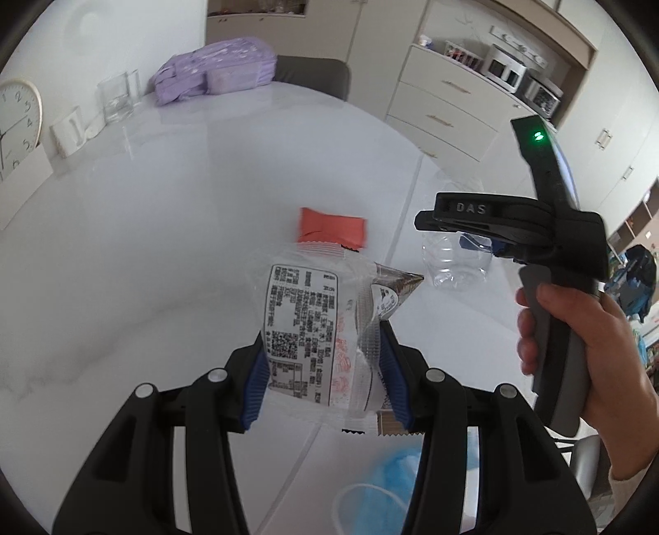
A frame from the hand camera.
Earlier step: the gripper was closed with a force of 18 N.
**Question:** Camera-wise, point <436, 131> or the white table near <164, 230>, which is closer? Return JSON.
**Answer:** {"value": "white table near <164, 230>"}

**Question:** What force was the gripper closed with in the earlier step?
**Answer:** 18 N

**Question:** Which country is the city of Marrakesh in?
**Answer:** Morocco

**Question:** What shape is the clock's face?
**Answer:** Round

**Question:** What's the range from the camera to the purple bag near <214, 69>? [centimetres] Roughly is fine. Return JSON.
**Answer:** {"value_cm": 42}

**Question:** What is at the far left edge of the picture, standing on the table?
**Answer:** A clock

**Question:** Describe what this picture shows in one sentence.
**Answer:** A black gripper holds a clear plastic packet with a printed label over a white marbled table, while a hand on the right grips another black device.

